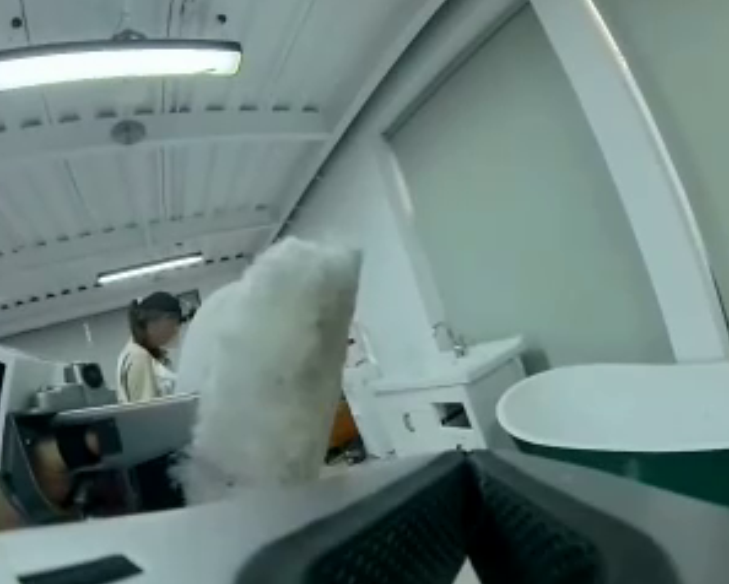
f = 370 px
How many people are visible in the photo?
One person
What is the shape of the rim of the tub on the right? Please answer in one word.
Oval
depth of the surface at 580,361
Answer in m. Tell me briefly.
Roughly 1.67 m from the viewpoint.
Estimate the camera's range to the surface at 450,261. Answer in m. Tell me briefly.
Somewhere near 2.35 m.
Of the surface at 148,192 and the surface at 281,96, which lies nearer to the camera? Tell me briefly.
The surface at 281,96 is nearer the lens.
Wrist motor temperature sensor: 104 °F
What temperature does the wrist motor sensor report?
104 °F
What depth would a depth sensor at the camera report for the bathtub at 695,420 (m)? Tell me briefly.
The bathtub at 695,420 sits about 1.02 m away.
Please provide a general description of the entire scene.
The photo shows an indoor room with a white ribbed ceiling, elongated ceiling lights and pale walls. A large, fluffy, whitish object stands near the centre, with a person wearing a dark cap behind it to the left. On the right are a white sink unit with a tap and a tub that is white inside and dark green outside, while dark gripper parts appear at the bottom edge.
